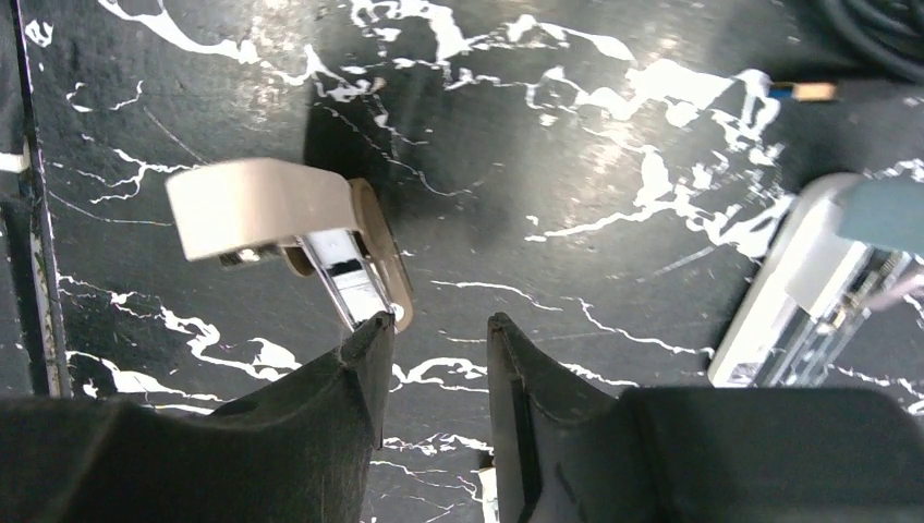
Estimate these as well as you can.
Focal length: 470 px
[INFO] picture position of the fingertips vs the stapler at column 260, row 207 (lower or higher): lower
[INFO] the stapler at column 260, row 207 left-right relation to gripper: left
